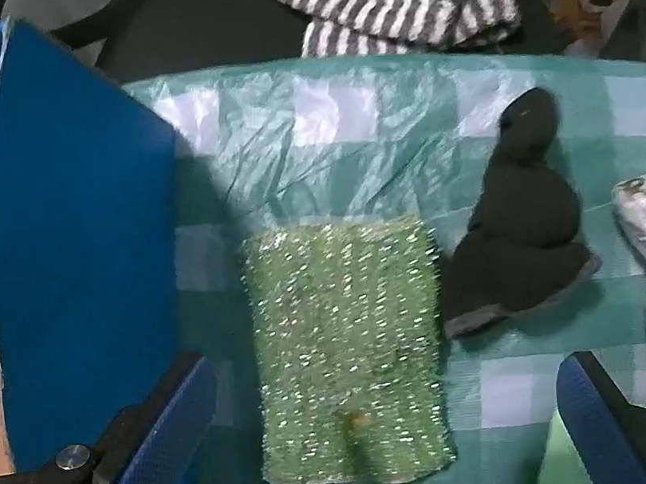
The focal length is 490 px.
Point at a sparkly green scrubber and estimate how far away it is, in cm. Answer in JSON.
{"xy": [340, 297], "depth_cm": 18.3}
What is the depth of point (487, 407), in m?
0.190
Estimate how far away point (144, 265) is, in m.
0.179
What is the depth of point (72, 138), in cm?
13.2
